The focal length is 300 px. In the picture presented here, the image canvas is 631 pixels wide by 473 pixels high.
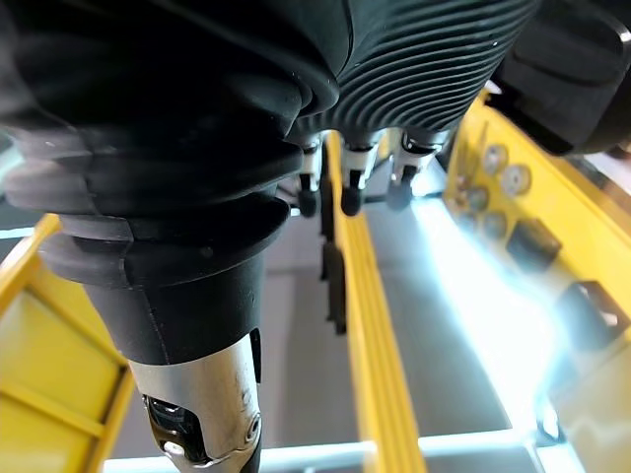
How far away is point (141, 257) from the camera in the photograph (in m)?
0.06

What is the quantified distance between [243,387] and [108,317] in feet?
0.15

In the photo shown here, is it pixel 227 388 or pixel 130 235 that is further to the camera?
pixel 227 388

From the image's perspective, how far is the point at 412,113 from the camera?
107 millimetres

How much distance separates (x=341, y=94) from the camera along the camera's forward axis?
9.2 centimetres

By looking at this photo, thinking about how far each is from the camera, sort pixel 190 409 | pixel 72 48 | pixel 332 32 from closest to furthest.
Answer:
pixel 72 48 < pixel 332 32 < pixel 190 409

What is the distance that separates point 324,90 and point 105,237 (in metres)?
0.06

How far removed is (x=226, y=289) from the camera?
2.98 inches

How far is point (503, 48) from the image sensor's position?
0.09 metres

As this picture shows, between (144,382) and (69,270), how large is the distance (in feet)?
0.13

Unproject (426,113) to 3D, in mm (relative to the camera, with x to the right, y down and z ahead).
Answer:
(43, -49, 107)

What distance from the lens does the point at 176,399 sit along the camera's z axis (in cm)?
8.6

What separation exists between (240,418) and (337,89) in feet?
0.34

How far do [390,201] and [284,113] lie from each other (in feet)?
0.43

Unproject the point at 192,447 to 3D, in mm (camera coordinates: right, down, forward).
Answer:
(-35, 61, 91)

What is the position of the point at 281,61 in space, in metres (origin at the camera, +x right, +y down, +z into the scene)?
(-0.005, -0.036, 0.057)

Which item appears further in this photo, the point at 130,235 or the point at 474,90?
the point at 474,90

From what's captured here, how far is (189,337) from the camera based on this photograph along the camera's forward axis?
0.08 metres

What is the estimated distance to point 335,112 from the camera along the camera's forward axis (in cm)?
10.0

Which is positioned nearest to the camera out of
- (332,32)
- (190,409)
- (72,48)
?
(72,48)

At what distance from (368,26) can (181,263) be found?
0.07m

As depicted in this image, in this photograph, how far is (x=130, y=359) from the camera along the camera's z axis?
0.08 metres
